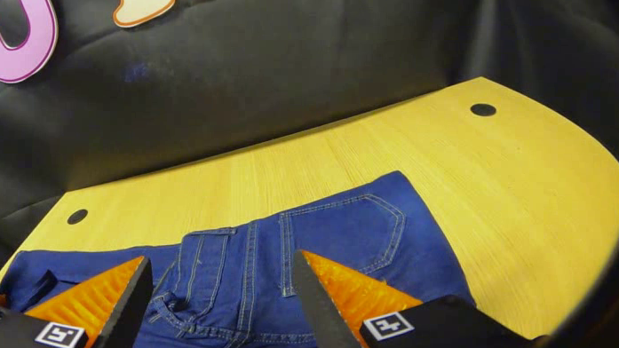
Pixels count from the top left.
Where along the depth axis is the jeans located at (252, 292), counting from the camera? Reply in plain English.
The jeans located at (252, 292) appears at a camera distance of 25.1 centimeters.
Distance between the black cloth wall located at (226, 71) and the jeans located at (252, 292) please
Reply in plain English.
The black cloth wall located at (226, 71) and the jeans located at (252, 292) sit about 40.9 centimeters from each other.
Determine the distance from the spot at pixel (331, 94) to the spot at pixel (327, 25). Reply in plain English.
The vector from the spot at pixel (331, 94) to the spot at pixel (327, 25) has a length of 15.4 centimeters.
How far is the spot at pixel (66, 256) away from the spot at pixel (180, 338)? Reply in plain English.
The actual distance between the spot at pixel (66, 256) and the spot at pixel (180, 338) is close to 27.9 centimeters.
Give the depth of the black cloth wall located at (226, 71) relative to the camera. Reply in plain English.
Seen from the camera, the black cloth wall located at (226, 71) lies at a depth of 46.0 centimeters.
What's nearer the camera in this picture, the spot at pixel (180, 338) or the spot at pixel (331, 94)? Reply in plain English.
When the spot at pixel (180, 338) and the spot at pixel (331, 94) are compared by distance to the camera, the closer is the spot at pixel (180, 338).
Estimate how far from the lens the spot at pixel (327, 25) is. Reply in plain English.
The spot at pixel (327, 25) lies at roughly 46.1 centimeters from the camera.
